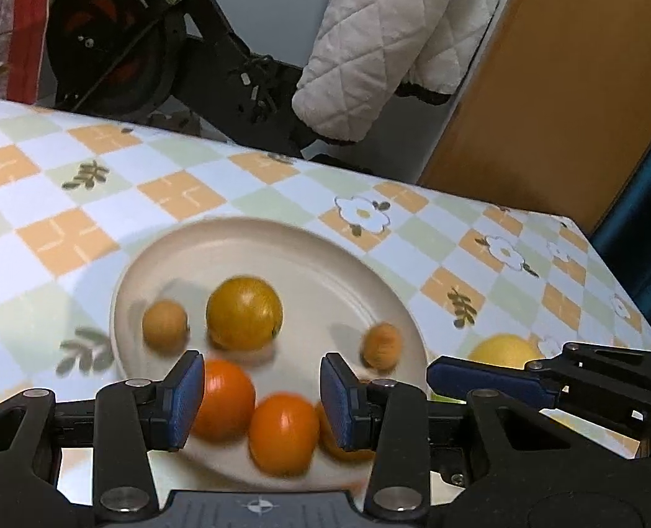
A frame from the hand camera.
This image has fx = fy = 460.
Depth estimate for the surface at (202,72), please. 42.0 in
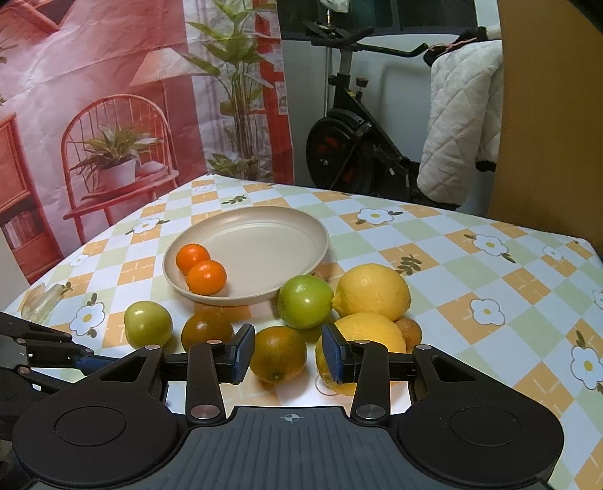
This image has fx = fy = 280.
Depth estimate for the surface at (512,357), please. 7.1 in
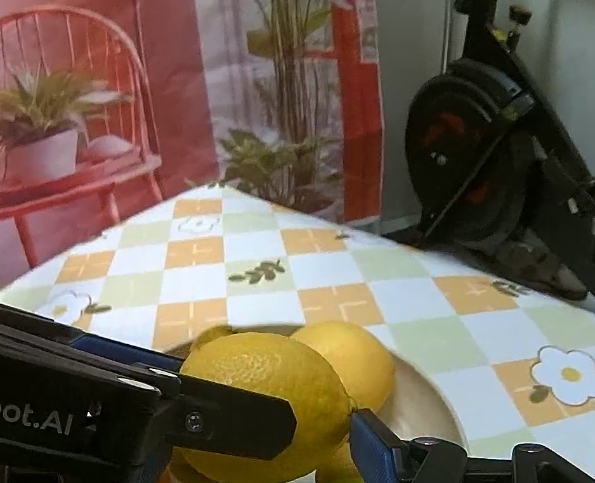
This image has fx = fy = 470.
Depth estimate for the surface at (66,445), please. 2.8 in
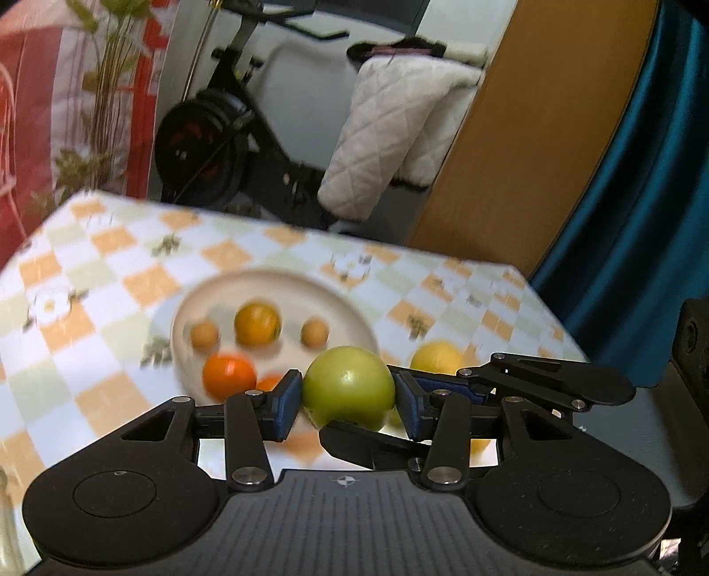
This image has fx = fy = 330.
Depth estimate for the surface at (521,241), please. 27.1 in
